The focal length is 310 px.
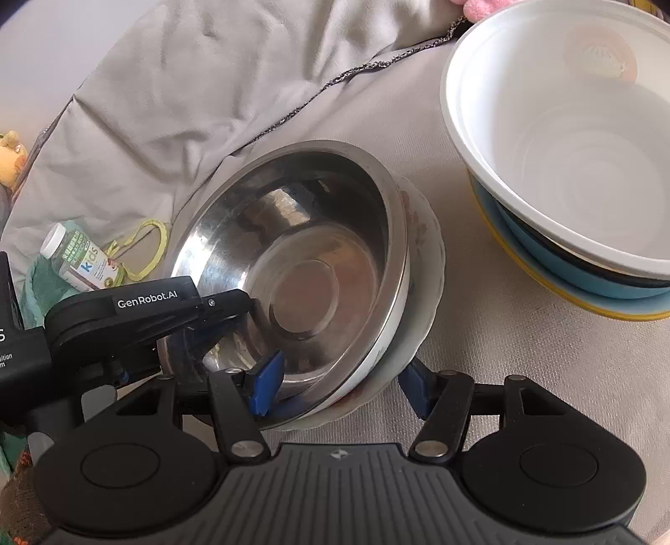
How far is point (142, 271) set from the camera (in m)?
0.405

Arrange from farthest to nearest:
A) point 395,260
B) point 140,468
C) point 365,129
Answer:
point 365,129 > point 395,260 > point 140,468

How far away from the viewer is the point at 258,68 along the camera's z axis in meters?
0.355

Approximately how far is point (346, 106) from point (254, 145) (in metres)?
0.144

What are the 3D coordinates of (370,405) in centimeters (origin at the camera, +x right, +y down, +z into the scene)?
(1.7, 7.0, 16.8)

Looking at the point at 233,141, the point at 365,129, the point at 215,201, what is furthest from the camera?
the point at 233,141

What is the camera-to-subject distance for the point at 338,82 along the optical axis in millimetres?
364

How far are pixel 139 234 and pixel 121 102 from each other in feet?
0.797

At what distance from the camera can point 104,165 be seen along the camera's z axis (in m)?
0.405

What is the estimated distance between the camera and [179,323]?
15.1 cm

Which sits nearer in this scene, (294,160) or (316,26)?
(294,160)

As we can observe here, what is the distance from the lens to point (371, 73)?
350 millimetres

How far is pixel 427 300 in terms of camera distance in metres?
0.119

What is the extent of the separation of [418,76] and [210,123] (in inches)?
12.19

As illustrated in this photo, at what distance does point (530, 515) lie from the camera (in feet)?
0.111

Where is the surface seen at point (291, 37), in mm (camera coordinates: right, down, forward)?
(-67, -335, 328)

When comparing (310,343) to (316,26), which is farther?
(316,26)

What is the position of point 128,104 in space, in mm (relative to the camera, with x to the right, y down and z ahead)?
(-327, -275, 341)

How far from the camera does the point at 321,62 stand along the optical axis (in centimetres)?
35.6

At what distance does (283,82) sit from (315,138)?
0.165 metres

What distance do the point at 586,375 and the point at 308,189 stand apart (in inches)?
7.36

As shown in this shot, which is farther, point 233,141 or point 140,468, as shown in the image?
point 233,141

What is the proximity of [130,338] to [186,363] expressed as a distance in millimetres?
39
